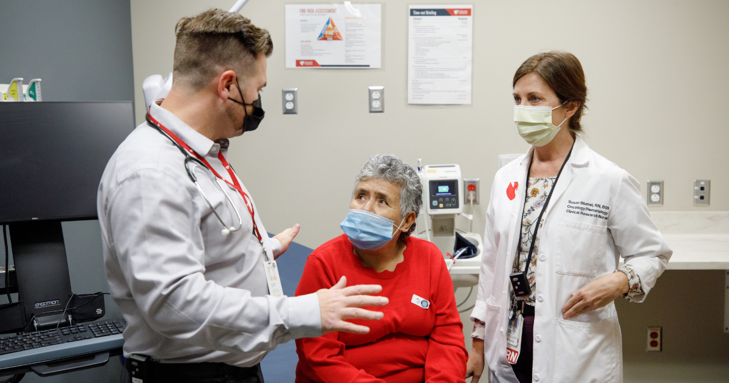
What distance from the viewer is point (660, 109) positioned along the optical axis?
2.71 m

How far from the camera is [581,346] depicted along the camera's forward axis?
4.71 ft

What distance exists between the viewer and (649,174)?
2750 millimetres

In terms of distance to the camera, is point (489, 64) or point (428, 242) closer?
point (428, 242)

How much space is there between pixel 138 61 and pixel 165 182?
227 centimetres

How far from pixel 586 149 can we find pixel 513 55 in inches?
52.4

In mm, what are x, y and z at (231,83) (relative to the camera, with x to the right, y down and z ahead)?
(-299, -241, 1038)

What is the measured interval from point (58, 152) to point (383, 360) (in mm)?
1284

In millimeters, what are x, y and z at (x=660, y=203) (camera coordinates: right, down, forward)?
(1762, 70, 2758)

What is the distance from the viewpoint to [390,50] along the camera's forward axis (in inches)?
108

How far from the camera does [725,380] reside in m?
2.79

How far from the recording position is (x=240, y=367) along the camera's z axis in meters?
1.07

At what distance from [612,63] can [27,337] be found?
3016 mm

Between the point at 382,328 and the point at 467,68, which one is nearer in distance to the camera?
the point at 382,328

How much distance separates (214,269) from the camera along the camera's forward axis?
3.31 feet

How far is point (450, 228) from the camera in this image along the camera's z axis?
2242 millimetres

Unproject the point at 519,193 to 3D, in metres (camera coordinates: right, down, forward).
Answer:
(0.53, 0.01, 1.58)

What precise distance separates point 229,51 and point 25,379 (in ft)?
5.84

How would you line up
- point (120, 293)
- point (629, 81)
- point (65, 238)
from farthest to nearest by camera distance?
point (629, 81), point (65, 238), point (120, 293)

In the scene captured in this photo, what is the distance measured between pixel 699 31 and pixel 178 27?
2893 millimetres

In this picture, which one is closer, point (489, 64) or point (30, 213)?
point (30, 213)

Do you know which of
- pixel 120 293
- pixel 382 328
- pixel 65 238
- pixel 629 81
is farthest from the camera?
pixel 629 81

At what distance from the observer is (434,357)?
1.43 m
